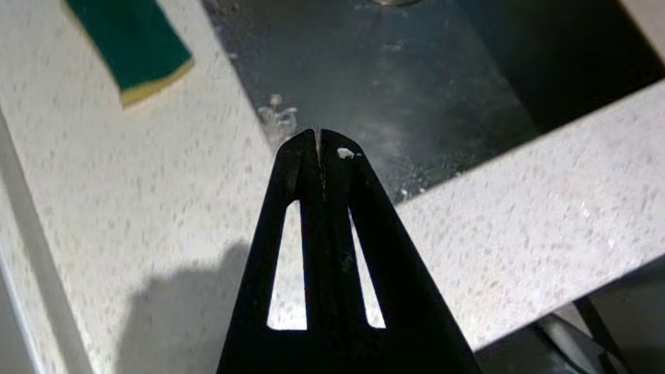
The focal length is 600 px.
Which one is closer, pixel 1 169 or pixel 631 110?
pixel 1 169

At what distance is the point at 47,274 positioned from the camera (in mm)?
337

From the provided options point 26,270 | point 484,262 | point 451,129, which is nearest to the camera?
point 26,270

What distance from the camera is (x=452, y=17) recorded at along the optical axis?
71.8cm

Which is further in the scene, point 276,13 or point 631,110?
point 276,13

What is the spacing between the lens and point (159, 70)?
38.9 centimetres

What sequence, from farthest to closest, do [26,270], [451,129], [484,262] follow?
1. [451,129]
2. [484,262]
3. [26,270]

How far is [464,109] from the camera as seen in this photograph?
0.683m

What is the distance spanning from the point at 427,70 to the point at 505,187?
31.4cm

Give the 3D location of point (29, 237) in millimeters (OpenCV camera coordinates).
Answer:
(-175, 29, 331)

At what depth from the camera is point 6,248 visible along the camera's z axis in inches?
12.36

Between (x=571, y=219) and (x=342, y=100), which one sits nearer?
(x=571, y=219)

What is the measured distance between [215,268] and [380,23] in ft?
1.435

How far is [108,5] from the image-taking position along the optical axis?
39.8 centimetres

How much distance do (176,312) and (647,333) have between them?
0.954 meters

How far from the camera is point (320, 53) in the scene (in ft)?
2.268

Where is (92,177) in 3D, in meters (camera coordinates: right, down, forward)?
(-0.154, -0.006, 0.373)

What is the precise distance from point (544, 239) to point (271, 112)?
13.90 inches

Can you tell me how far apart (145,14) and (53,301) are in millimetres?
199

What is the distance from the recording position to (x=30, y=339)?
30.6 centimetres

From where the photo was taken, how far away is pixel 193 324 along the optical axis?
359 millimetres

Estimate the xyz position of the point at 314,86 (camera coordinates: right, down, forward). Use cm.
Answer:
(-2.1, -11.5, 68.3)
